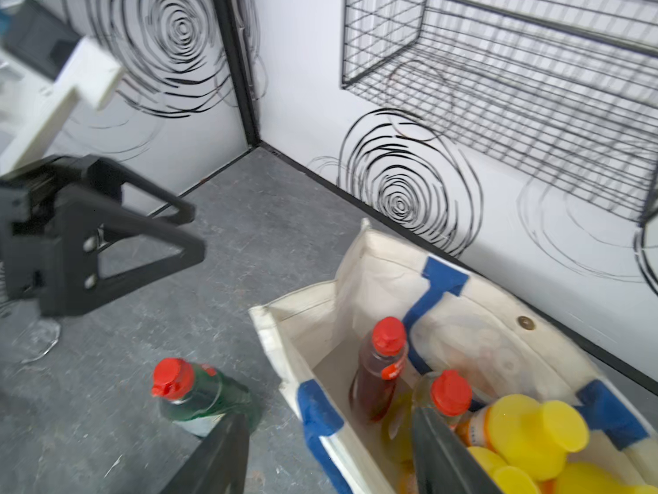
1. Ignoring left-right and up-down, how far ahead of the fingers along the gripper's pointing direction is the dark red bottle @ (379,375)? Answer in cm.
About 14.6 cm along the axis.
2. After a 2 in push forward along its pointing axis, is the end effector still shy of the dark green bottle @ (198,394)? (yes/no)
Yes
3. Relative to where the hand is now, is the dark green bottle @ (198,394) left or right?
I'd say left.
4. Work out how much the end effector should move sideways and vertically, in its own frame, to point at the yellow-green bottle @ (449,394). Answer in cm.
Move the gripper 9.5 cm to the right and 11.1 cm down.
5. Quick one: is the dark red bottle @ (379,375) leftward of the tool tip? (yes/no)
No
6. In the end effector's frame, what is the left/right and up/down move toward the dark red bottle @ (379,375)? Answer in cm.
Aligning the claw with the dark red bottle @ (379,375) in the gripper's own frame takes 4.8 cm to the right and 13.9 cm down.
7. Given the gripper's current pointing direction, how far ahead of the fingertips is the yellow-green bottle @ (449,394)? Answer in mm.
103 mm or so.
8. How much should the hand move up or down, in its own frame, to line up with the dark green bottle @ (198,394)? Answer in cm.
In the gripper's own frame, the vertical correction needed to align with the dark green bottle @ (198,394) is 13.9 cm down.
